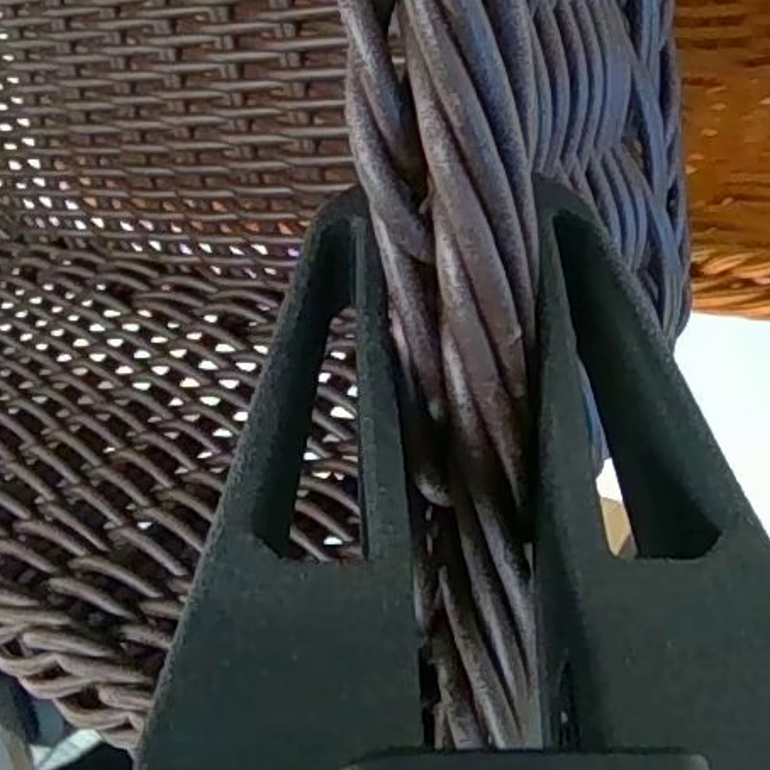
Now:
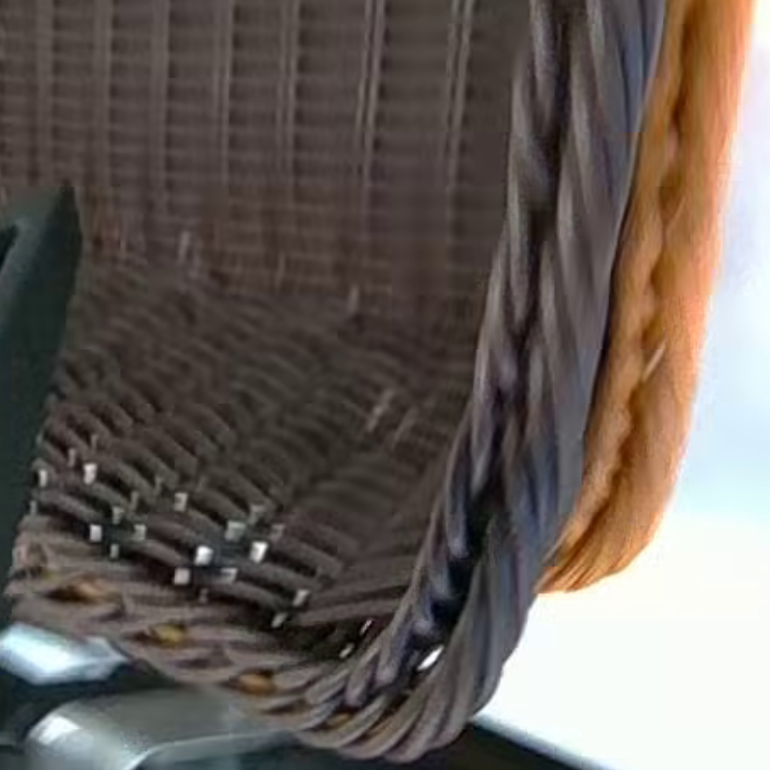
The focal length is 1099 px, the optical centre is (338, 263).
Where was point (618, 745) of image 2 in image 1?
out of view
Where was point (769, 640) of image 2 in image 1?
out of view
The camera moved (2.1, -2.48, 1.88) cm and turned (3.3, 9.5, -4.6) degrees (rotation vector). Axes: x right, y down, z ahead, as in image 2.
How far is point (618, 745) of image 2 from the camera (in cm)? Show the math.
Match in image 1: out of view, so can't triangulate
Depth by eye: about 31.6 cm
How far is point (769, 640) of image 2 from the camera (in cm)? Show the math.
Match in image 1: out of view, so can't triangulate
Depth by eye: about 28.6 cm
